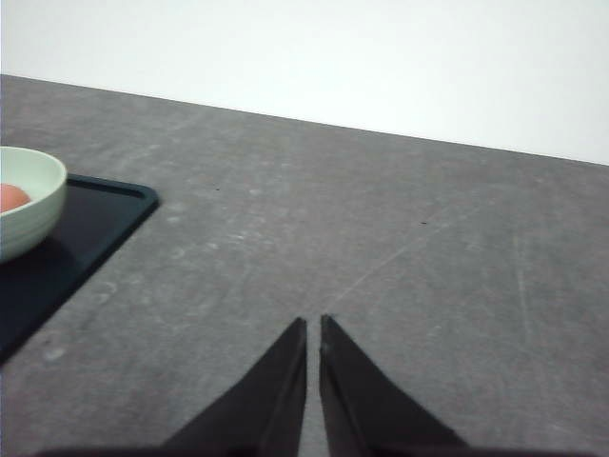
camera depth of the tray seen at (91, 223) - 38.3 cm
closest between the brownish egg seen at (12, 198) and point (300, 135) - the brownish egg seen at (12, 198)
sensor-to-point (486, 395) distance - 27.4 cm
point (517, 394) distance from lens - 27.8 cm
